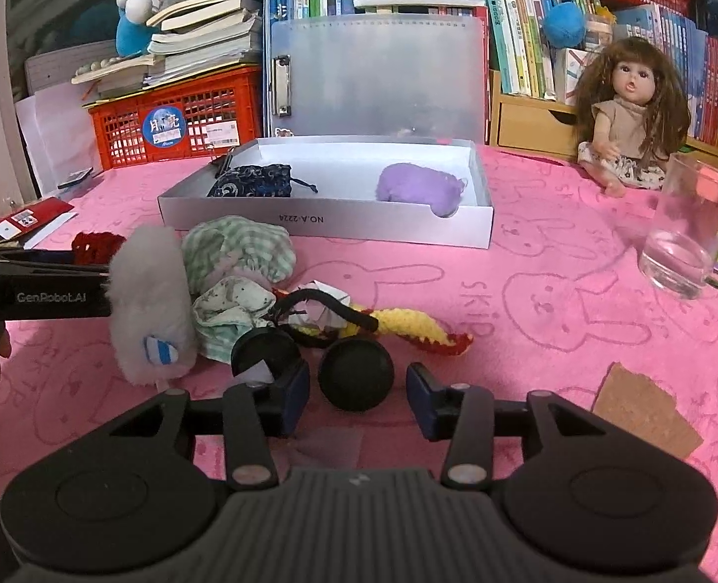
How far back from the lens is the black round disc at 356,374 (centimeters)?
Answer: ~13.8 centimeters
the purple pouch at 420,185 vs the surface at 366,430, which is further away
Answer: the purple pouch at 420,185
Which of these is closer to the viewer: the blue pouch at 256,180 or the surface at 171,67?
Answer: the blue pouch at 256,180
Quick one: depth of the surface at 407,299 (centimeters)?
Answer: ~22.8 centimeters
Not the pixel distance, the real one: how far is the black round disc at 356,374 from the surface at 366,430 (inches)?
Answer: ~1.3 inches
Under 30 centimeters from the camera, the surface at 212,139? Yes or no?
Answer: no
